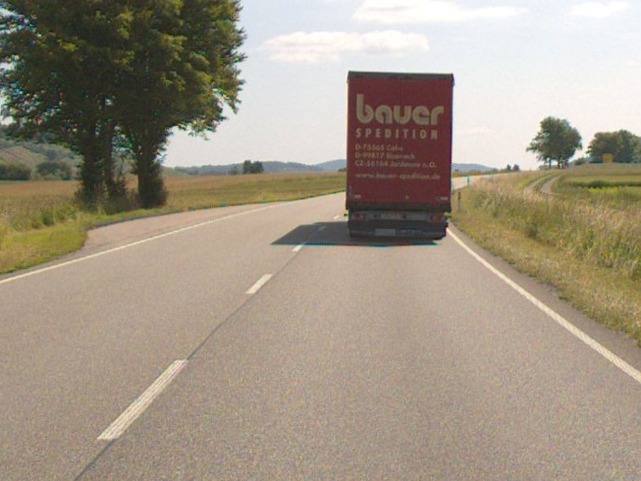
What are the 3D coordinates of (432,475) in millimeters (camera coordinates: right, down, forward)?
(598, 1189, 8454)

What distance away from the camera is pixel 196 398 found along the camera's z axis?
37.1ft

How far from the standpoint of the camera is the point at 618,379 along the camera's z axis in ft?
41.4

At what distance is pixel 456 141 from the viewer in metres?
37.4

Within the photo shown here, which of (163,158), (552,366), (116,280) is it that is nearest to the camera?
(552,366)

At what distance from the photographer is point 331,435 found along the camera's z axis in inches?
380

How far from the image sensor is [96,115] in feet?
212

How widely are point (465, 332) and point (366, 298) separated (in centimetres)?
429

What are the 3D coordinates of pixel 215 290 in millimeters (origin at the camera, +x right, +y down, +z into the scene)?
(-1443, 644, 21867)

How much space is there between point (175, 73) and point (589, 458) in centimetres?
5709

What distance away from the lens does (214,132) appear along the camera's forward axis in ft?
256

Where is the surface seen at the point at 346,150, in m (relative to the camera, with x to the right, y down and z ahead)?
(0.60, -1.99, 36.96)

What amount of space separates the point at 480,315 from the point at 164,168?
2191 inches

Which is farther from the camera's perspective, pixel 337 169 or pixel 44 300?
pixel 337 169

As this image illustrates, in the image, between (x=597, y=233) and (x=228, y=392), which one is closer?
(x=228, y=392)

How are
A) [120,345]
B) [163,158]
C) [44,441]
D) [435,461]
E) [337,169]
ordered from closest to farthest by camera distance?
1. [435,461]
2. [44,441]
3. [120,345]
4. [337,169]
5. [163,158]

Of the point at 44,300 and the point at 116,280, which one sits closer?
the point at 44,300

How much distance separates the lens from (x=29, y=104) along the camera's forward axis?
245 ft

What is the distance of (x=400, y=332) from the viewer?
1621 cm

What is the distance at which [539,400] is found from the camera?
37.0ft

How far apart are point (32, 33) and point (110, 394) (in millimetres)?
52426

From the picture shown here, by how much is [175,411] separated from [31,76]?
54.6m

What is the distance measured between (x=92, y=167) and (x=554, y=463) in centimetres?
5910
